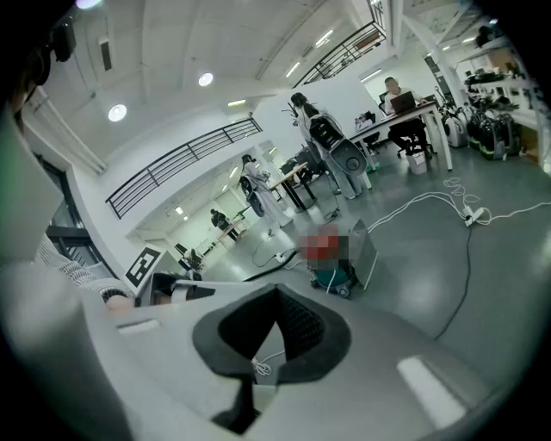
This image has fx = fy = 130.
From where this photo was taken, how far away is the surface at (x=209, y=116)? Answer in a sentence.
From where the picture was taken, the surface at (x=209, y=116) is about 4.03 metres away.
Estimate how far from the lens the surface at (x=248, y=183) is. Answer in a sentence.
Measured from the camera, the surface at (x=248, y=183) is 2.19 metres away.
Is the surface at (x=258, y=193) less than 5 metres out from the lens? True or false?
true
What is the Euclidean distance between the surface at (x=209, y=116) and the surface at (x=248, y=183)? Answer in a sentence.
Going straight from the surface at (x=209, y=116) to the surface at (x=248, y=183) covers 4.50 metres.
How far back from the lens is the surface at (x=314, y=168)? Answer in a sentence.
The range from the camera to the surface at (x=314, y=168) is 3.80 metres.
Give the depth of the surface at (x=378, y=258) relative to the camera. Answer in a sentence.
The z-distance from the camera to the surface at (x=378, y=258) is 0.80 metres.
